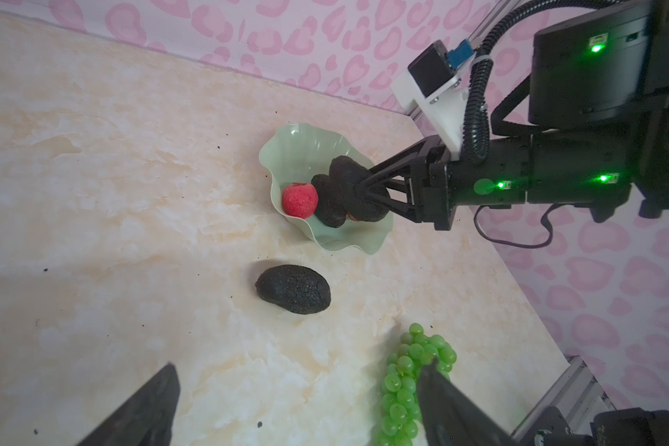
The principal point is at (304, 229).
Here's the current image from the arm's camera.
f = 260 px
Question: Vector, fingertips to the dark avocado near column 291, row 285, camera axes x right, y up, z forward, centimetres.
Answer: -0.6, -0.7, 20.1

